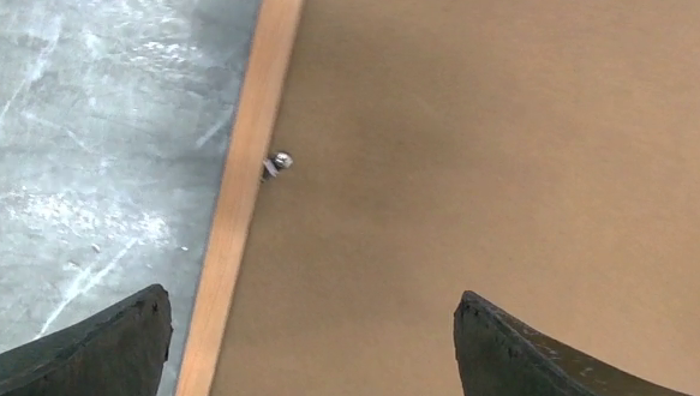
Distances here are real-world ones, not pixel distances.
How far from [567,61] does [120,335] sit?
0.744 feet

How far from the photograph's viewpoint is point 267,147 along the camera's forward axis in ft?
0.72

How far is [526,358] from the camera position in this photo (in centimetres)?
9.4

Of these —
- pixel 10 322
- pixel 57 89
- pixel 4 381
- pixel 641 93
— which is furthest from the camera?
pixel 641 93

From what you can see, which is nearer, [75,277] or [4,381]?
[4,381]

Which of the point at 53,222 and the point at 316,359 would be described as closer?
the point at 53,222

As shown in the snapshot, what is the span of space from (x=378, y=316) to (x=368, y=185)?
71 mm

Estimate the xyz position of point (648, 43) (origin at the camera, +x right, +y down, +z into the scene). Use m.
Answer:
(0.142, -0.073, 0.255)

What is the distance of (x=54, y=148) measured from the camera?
0.21 meters

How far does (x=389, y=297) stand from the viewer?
26.5 centimetres

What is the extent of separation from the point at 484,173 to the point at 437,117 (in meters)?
0.04

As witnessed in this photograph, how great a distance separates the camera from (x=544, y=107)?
10.00 inches

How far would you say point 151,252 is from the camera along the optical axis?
0.23 metres

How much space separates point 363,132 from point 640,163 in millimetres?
148

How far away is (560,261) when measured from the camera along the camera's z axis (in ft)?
0.92

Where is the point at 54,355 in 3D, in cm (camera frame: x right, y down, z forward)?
(-5.3, 2.8, 8.9)

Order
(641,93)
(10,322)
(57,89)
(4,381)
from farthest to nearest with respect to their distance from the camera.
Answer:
(641,93) → (10,322) → (57,89) → (4,381)

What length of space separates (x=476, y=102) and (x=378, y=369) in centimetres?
14.6

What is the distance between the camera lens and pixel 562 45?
0.811 ft

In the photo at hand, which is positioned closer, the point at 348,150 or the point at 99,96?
the point at 99,96

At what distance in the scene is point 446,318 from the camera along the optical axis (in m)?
0.28

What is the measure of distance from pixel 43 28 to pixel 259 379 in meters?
0.18

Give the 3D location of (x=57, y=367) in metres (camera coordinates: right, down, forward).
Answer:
(-0.050, 0.029, 0.084)
